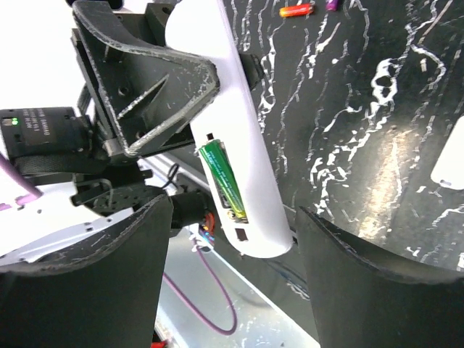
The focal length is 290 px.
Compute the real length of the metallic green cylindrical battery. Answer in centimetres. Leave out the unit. 4.5
